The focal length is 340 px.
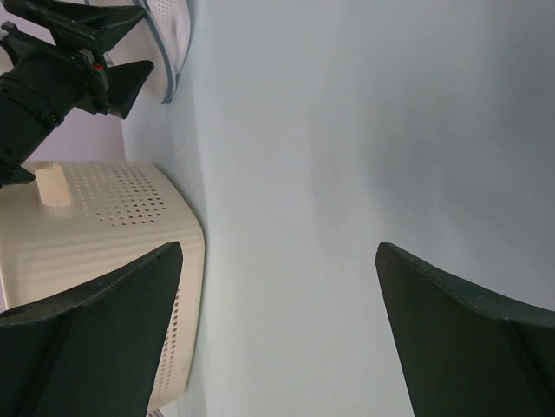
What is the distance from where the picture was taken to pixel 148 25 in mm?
372

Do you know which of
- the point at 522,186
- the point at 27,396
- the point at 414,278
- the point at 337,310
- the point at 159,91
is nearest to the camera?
the point at 27,396

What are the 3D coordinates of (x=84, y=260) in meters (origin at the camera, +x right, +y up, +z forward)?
(-0.182, -0.050, 0.320)

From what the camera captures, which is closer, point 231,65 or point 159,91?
point 231,65

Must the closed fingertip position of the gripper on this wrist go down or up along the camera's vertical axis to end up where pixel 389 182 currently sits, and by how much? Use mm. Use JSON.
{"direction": "up", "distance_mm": 32}

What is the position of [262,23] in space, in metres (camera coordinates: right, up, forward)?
(-0.012, 0.155, 0.286)

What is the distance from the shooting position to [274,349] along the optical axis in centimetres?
31.2

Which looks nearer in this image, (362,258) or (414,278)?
(414,278)

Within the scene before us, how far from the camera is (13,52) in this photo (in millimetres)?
328

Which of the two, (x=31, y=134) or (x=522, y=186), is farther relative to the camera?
(x=31, y=134)

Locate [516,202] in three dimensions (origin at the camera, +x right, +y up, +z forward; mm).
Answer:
(107, 2, 149)

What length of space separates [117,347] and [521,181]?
16.9 cm

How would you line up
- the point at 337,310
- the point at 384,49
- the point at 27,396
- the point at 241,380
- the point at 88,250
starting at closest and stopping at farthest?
the point at 27,396 → the point at 384,49 → the point at 337,310 → the point at 88,250 → the point at 241,380

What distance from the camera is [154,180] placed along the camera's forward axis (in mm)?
433

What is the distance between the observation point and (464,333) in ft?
0.259

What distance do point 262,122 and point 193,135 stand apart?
144mm

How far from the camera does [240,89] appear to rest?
1.049 ft

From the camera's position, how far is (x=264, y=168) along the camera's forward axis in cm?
30.0

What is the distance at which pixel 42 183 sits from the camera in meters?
0.331

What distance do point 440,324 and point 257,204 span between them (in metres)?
0.232

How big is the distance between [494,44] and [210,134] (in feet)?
0.928

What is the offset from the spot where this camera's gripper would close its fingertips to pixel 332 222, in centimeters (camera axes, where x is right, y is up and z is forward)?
(4.0, 0.6, 9.0)

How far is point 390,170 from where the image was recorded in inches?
7.84

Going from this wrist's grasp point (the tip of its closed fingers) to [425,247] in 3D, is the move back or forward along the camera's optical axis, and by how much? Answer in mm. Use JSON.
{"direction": "forward", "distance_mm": 36}

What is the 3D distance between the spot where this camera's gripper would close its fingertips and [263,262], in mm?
168

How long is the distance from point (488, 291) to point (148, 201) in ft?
1.197
